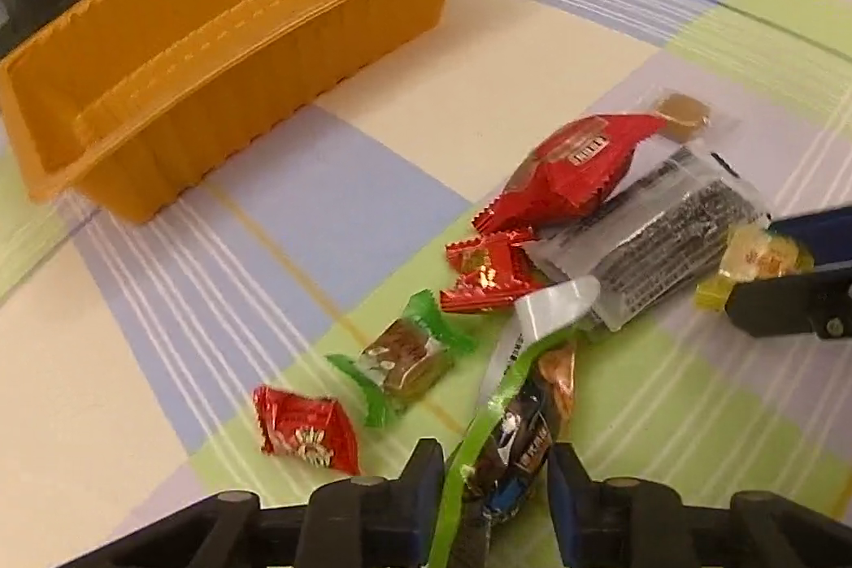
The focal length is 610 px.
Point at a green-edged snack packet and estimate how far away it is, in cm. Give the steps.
Pixel: (416, 349)
Edge pixels: (359, 388), (451, 323)
Apparent size = sqrt((451 - 359)^2 + (388 - 323)^2) = 113 px
Physical size: about 3.7 cm
Distance = focal length * physical size / apparent size = 610 * 3.7 / 113 = 20.0 cm
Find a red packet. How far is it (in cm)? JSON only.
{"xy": [312, 430], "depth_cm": 17.1}
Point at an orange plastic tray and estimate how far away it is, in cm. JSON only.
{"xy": [245, 19], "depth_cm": 36.7}
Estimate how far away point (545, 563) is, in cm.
16.3
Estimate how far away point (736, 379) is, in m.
0.187
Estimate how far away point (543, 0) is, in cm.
34.2
